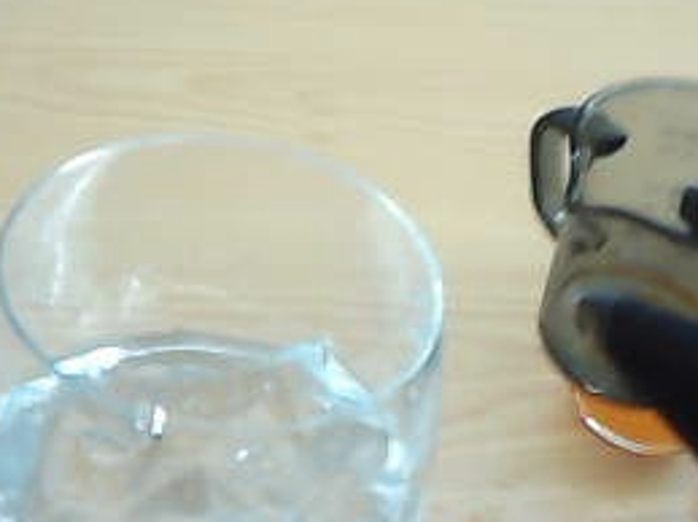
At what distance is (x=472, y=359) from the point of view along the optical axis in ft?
1.520

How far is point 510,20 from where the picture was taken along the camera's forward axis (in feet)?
2.213

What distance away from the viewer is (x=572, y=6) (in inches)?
27.47

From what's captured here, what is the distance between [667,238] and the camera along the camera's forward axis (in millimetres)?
270

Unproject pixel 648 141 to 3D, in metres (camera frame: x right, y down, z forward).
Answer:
(0.073, -0.029, 0.295)

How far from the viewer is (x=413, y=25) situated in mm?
651

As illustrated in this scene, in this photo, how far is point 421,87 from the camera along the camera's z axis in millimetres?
607

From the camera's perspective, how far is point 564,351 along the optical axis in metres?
0.297

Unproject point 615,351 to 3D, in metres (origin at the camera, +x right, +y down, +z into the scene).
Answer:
(0.062, 0.021, 0.280)

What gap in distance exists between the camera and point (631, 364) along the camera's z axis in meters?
0.276

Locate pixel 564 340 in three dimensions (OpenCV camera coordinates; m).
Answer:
(0.053, 0.019, 0.295)

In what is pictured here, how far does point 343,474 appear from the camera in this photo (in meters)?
0.197
